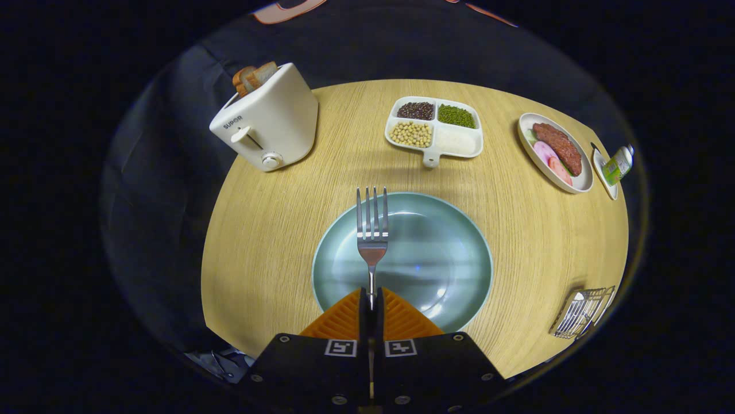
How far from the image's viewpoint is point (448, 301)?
0.188 metres

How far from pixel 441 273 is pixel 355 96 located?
0.467 m

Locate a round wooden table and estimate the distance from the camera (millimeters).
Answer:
(275, 230), 277 millimeters

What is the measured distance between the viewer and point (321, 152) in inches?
12.53

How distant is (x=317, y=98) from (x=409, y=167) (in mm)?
383

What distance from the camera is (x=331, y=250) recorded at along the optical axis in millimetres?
224

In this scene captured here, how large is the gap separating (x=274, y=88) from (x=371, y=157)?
0.664 feet

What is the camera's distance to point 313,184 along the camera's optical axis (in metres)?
0.293

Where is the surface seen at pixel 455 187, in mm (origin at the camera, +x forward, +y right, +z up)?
(244, 117, 44)

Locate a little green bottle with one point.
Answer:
(618, 163)

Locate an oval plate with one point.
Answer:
(554, 150)

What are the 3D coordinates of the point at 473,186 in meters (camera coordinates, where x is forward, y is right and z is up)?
(0.239, 0.144, 0.046)

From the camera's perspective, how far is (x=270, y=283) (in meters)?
0.247

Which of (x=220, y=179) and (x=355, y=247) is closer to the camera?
(x=355, y=247)

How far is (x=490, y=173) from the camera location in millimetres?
239

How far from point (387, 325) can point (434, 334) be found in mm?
27

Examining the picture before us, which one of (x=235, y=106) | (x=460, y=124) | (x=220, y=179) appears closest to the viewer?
(x=235, y=106)

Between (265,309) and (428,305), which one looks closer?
(428,305)

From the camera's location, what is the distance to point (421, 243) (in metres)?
0.219

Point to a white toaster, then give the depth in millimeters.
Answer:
(270, 120), 206 millimeters

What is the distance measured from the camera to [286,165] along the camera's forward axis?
0.308 m

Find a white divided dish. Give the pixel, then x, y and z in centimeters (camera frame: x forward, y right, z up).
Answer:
[431,154], at (24.5, 8.3, 9.6)

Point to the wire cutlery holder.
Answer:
(583, 313)
